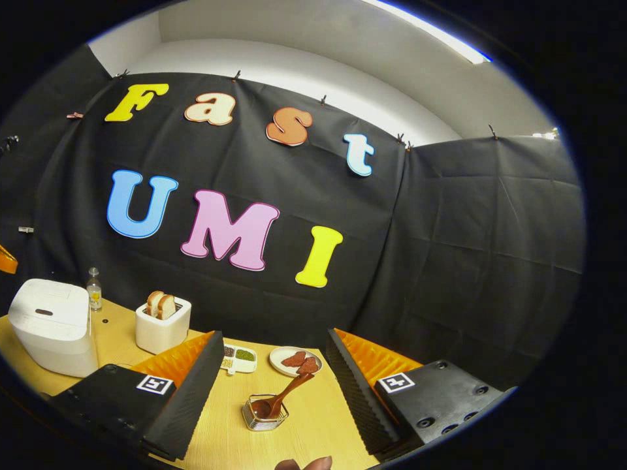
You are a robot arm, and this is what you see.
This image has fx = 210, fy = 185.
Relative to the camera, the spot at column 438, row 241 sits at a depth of 0.854 m.
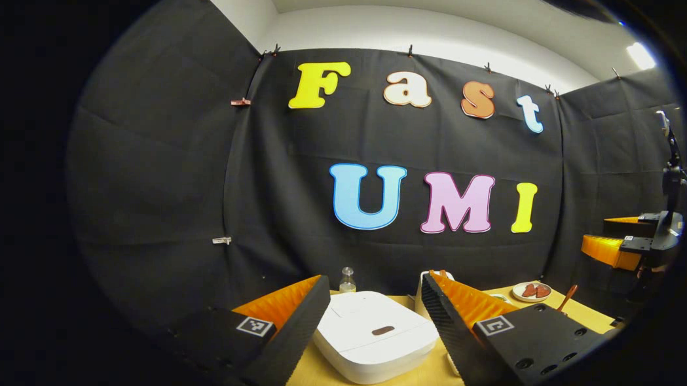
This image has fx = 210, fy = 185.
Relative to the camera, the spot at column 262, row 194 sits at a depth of 0.934 m.
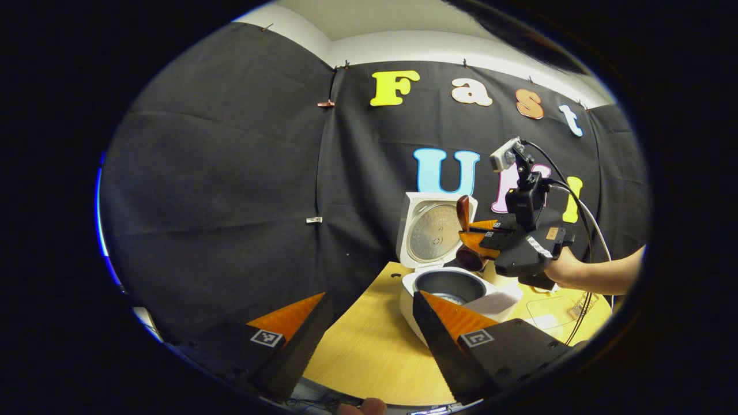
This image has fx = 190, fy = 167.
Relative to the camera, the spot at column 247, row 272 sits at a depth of 0.583 m.
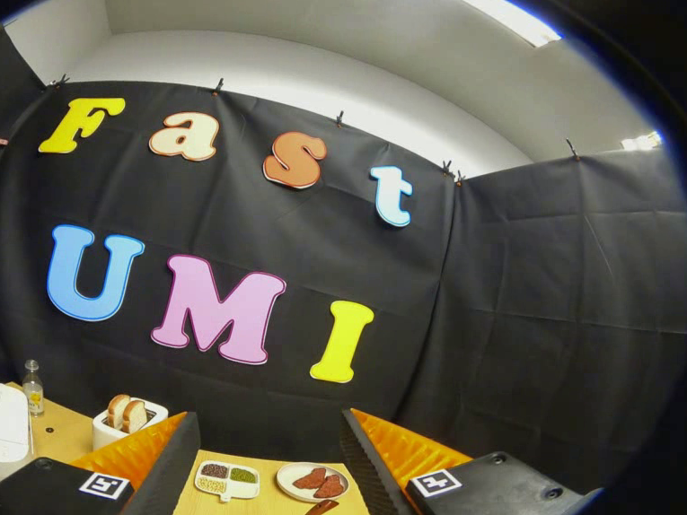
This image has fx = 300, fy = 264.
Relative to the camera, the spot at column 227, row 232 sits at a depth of 0.803 m.
